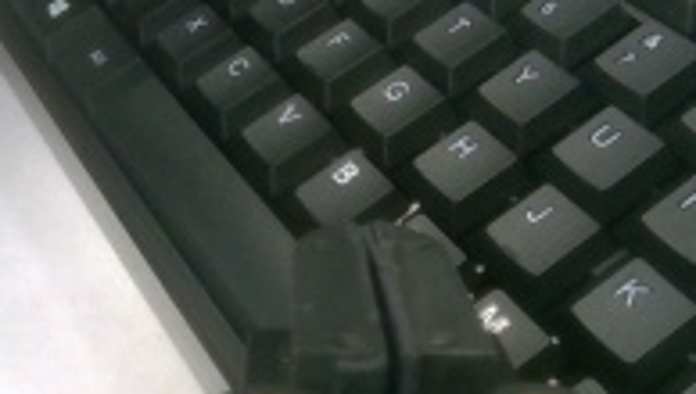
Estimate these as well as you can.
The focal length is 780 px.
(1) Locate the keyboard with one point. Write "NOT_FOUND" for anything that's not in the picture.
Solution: (539, 73)
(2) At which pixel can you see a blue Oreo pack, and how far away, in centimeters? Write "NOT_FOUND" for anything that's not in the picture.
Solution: NOT_FOUND
